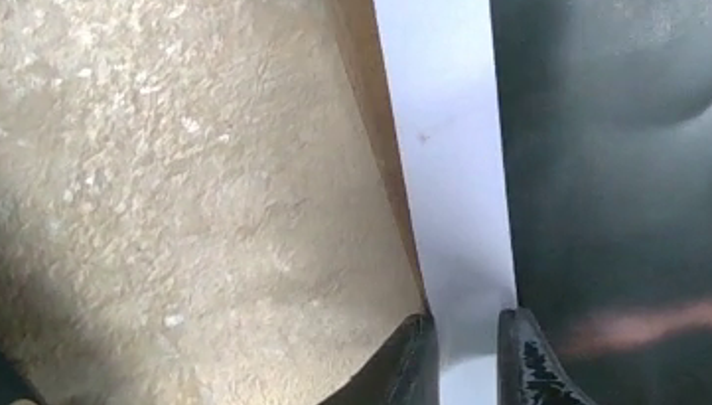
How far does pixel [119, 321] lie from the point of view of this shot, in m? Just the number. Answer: 0.154
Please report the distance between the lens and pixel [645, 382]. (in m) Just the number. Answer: 0.152
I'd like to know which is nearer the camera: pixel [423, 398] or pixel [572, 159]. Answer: pixel [423, 398]
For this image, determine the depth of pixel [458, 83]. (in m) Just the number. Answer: 0.128
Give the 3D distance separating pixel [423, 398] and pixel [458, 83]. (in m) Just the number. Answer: 0.047
